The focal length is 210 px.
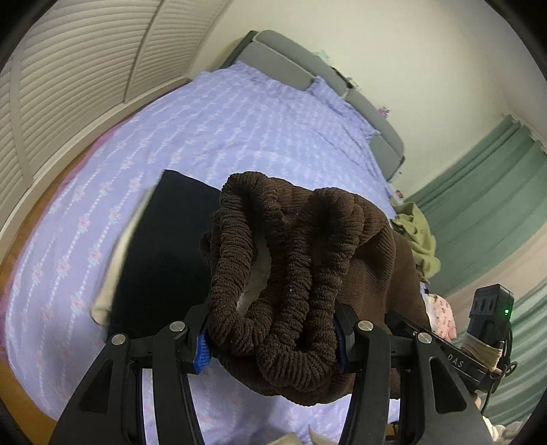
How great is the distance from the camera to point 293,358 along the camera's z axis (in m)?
0.071

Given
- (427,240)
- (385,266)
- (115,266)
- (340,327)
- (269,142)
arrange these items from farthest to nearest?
1. (427,240)
2. (269,142)
3. (115,266)
4. (385,266)
5. (340,327)

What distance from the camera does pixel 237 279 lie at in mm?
85

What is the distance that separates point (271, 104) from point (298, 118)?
187mm

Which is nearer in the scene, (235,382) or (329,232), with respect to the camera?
(329,232)

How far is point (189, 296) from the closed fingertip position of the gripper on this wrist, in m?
0.192

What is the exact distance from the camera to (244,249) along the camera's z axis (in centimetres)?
9.0

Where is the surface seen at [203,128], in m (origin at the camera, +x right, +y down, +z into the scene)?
(-0.211, -0.327, 0.574)

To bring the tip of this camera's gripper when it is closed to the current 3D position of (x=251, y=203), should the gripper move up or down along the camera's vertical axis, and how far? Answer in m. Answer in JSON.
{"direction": "up", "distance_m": 0.049}

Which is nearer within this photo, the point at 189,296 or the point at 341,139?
the point at 189,296

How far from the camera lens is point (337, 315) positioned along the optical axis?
82mm

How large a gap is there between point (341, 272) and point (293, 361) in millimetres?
41

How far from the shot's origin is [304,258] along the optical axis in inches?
3.42

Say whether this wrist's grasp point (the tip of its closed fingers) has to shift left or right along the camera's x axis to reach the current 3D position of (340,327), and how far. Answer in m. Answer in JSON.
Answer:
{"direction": "right", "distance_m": 0.028}

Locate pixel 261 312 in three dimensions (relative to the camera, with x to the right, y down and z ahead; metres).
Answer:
(-0.004, 0.033, 0.084)

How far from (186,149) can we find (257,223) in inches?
19.66

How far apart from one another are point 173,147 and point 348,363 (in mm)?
565

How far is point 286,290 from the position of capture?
0.278ft

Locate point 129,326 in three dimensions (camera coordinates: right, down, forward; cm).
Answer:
(-19.1, 12.6, 21.5)

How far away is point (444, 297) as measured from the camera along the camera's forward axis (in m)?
1.393

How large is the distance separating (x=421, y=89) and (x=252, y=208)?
240.7cm

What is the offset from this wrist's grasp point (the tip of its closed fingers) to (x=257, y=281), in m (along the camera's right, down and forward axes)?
(-0.006, -0.011, -0.031)

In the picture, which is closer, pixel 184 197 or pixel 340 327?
pixel 340 327

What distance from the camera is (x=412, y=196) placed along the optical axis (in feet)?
7.363

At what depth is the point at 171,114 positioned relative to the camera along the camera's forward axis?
1.744ft

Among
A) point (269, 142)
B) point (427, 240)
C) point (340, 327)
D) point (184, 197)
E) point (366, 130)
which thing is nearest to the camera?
point (340, 327)

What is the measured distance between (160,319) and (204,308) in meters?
0.210
